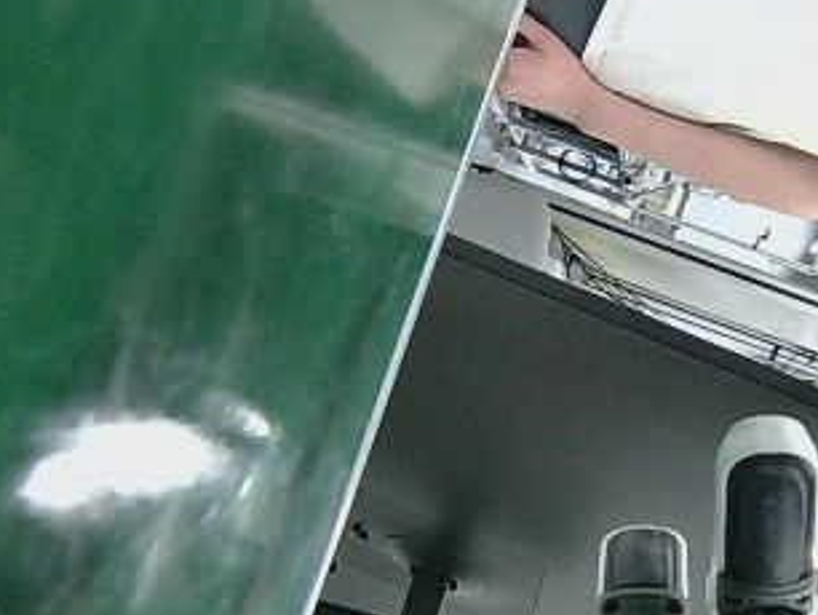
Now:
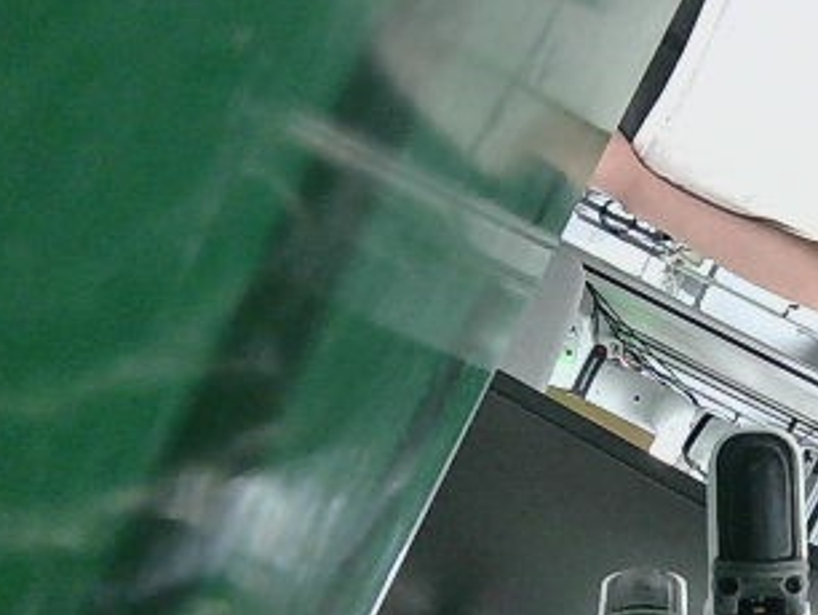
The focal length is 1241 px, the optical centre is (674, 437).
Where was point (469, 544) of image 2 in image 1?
[468, 438]
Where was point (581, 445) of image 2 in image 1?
[572, 313]
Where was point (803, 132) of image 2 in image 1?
[755, 30]
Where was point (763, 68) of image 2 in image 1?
out of view
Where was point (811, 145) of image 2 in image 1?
[765, 43]
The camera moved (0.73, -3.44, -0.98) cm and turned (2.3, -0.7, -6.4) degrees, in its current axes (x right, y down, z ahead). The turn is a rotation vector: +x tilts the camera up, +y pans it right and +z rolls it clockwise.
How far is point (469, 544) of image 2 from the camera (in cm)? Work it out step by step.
In image 1: (468, 438)
Lens distortion: small
Corrected for the turn = (468, 438) rotated by (-2.3, 0.7, 6.4) degrees = (482, 466)
Disparity in y = 466 - 544 = -78 px
Pixels from centre = 466 - 437 = 29 px
Depth = (focal length * move down - pixels from centre * move ahead) / disparity = (1241 * (-3.44) - 29 * (-0.98)) / (-78) = (-4269.04 - (-28.42)) / (-78) = -4240.62 / (-78) = 54.4 cm
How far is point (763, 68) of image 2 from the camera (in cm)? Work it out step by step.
In image 1: out of view, so can't triangulate
Estimated depth ≈ 128.4 cm
